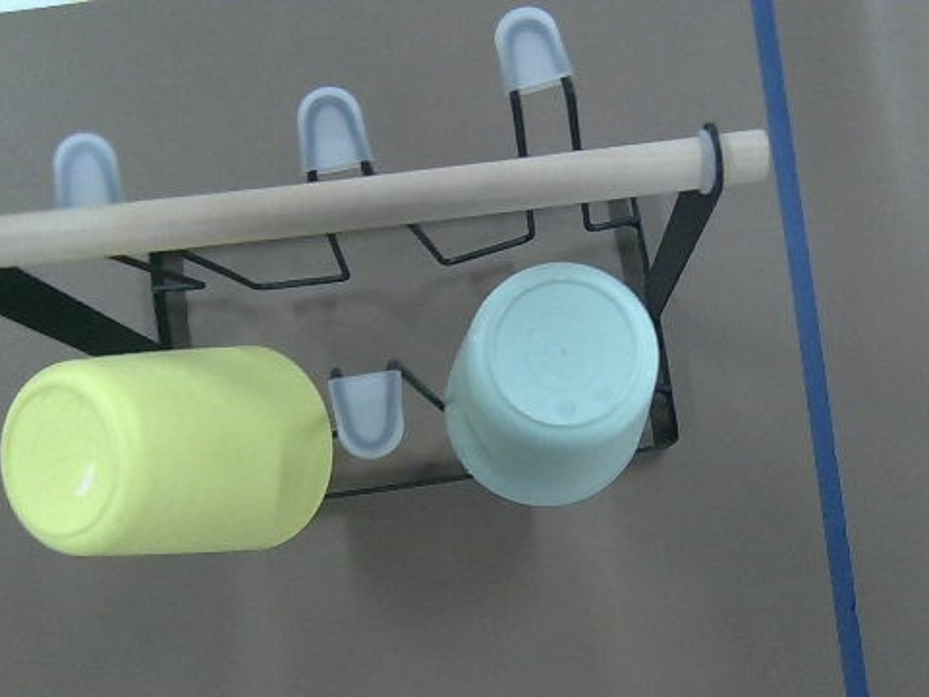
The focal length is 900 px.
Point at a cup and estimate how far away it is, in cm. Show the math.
Location: (553, 375)
Endpoints: (460, 350), (645, 417)
Size in the image = √((645 − 460)² + (417 − 350)²) = 197 px
Actual size ≈ 5.9 cm
Distance from the camera = focal length × actual size / size in the image = 900 × 5.9 / 197 = 27.0 cm
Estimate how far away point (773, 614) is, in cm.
41.0
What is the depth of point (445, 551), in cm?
41.5
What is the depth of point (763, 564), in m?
0.411
